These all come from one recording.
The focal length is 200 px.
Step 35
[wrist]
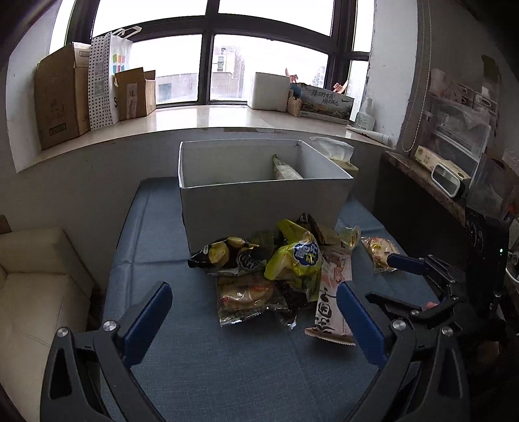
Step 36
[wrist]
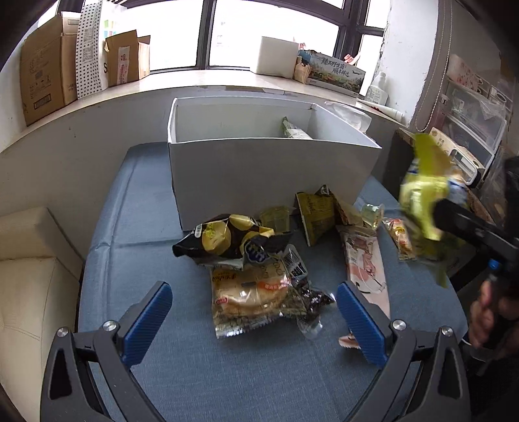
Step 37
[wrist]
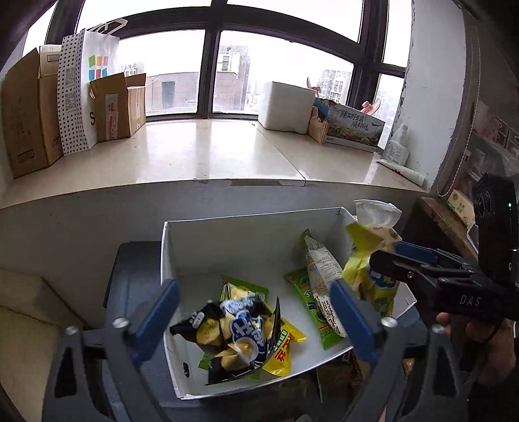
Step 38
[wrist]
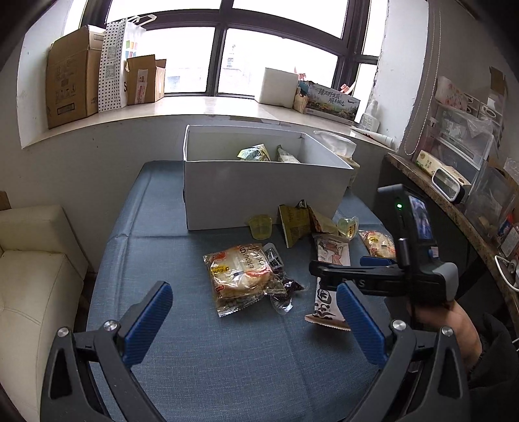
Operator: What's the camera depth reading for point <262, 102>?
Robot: 78 centimetres
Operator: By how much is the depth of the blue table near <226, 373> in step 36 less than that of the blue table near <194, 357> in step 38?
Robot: 3 centimetres
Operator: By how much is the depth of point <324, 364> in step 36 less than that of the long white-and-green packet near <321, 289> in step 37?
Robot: 13 centimetres
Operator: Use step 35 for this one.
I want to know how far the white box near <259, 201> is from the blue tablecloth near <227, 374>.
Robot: 23 centimetres
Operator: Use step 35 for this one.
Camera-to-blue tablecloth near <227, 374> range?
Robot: 18 centimetres
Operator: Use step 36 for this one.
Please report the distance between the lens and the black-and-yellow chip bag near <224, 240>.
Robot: 17 centimetres
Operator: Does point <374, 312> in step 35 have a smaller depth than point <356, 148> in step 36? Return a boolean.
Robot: true
